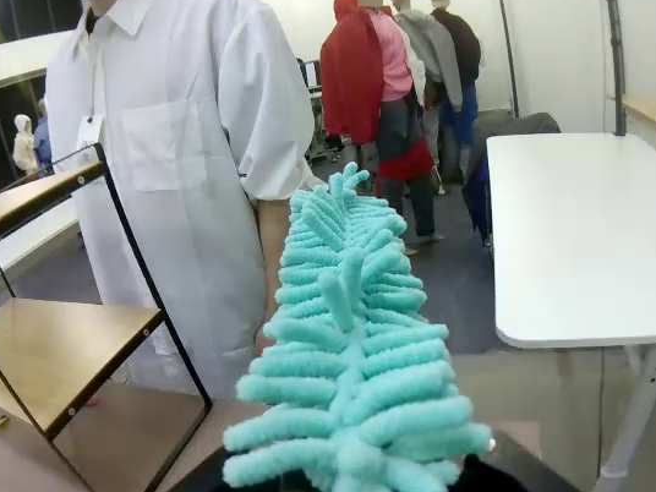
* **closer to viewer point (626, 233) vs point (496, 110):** point (626, 233)
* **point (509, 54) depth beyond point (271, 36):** 247.4 centimetres
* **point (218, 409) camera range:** 54.5 centimetres
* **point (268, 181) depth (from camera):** 64.4 centimetres
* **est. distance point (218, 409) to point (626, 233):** 78.1 centimetres
